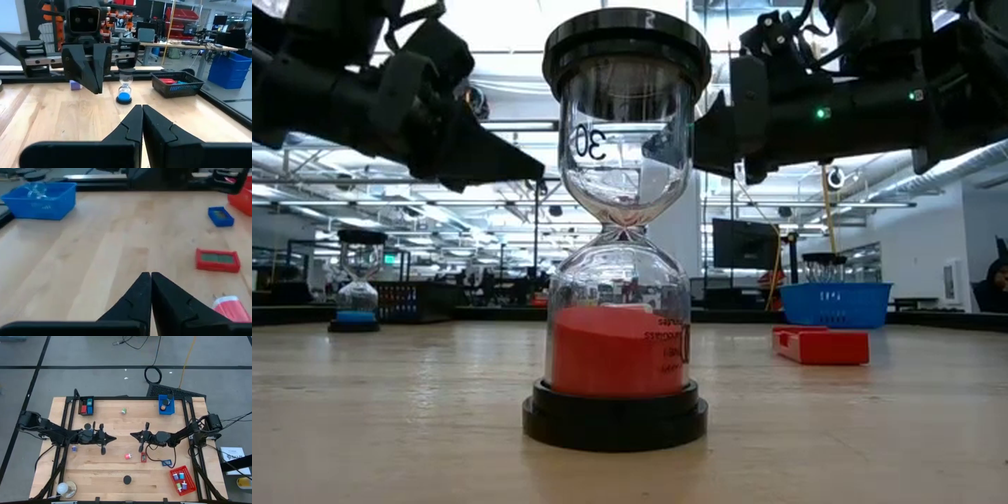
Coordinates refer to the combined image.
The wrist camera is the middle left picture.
Operator: How far sideways, vertically and forward or back is the pink roll seen at (230, 308) from the tool tip? In centimetres, please.
Robot: right by 9.7cm, down by 8.4cm and forward by 8.2cm
Operator: Lateral shift needed to align the end effector with the red block seen at (217, 259)? In centimetres, please.
Robot: right by 12.2cm
Operator: To get my fingers lined up with the blue block seen at (220, 216), which way and how far do I move sideways? In centimetres, please.
Robot: right by 17.5cm
Operator: Distance the end effector must still advance to come level with the red block seen at (217, 259)? In centimetres, please.
Robot: 18.1cm
